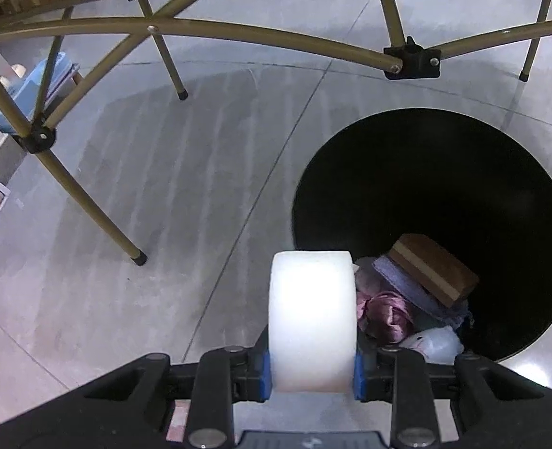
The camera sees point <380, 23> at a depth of eighty-six centimetres.
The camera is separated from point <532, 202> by twenty-five centimetres.
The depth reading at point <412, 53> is twenty-six centimetres.
